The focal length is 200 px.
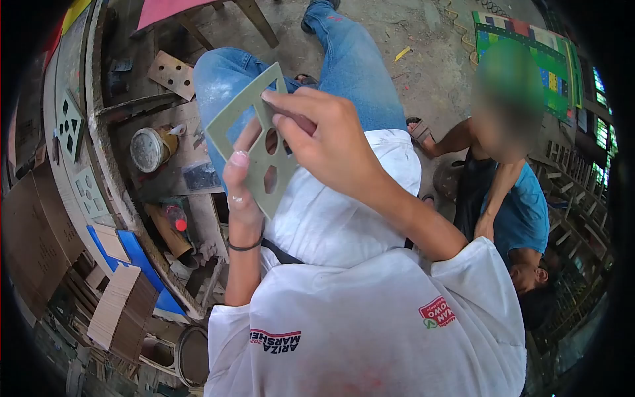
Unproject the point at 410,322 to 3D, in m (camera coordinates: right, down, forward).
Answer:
(0.104, 0.127, 0.174)

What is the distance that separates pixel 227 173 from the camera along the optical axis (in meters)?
0.149

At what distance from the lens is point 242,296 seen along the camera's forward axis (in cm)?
28.0

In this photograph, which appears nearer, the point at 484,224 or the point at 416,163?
the point at 416,163

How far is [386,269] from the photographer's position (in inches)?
9.99

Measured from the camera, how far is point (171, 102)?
47.9 cm

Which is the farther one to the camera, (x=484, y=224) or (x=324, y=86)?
(x=484, y=224)

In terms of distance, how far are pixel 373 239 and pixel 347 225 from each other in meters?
0.043

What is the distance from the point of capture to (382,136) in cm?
29.8

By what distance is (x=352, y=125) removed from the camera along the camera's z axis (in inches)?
5.95

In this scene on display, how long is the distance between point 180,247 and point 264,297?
51.3cm

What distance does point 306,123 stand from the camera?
0.555 ft

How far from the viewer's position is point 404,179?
306mm

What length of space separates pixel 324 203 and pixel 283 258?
106 mm

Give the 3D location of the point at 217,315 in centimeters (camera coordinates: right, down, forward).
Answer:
(-16.4, 19.1, 28.4)

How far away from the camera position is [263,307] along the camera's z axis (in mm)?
260

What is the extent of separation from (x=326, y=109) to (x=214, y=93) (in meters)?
0.243

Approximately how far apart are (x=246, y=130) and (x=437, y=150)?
2.899ft

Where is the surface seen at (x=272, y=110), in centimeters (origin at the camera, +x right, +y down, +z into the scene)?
(-4.1, -9.4, 18.5)

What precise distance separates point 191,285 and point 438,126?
146.1 centimetres
